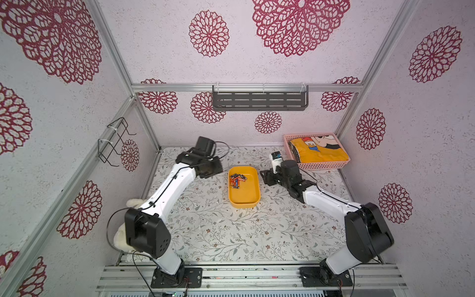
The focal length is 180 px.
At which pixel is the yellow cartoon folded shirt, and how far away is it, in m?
(316, 149), 1.122 m
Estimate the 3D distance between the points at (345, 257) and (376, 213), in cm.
18.5
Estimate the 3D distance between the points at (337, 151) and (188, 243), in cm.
96.7
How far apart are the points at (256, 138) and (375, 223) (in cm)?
85.8
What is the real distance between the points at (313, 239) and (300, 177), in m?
0.35
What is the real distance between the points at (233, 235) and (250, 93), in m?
0.72
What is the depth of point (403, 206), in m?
0.76
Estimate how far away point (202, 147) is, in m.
0.64
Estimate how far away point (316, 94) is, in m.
1.01
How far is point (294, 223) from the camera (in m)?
0.91
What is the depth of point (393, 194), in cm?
80.3
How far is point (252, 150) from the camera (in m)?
1.23
